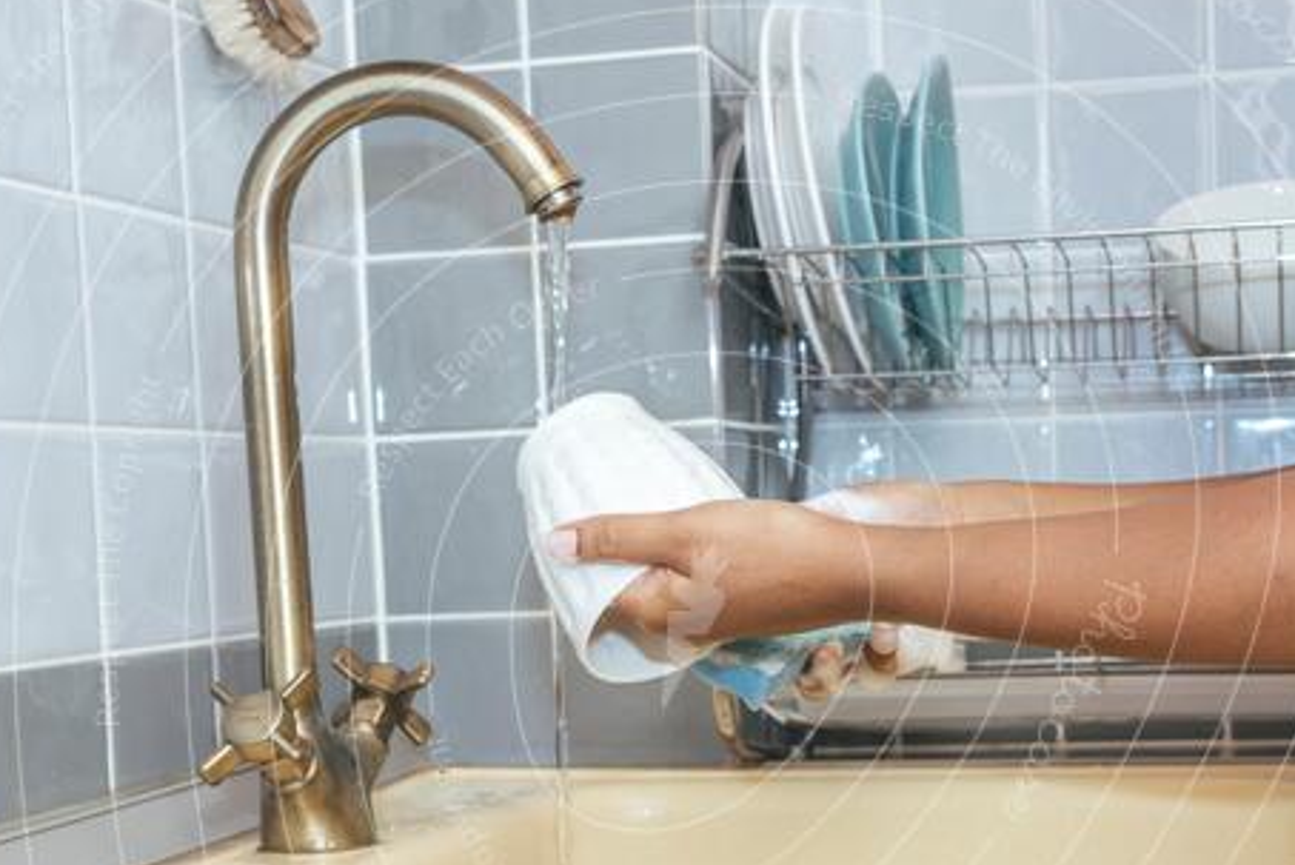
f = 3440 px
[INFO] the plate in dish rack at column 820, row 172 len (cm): 20.7
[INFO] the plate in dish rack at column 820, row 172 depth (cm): 197.4
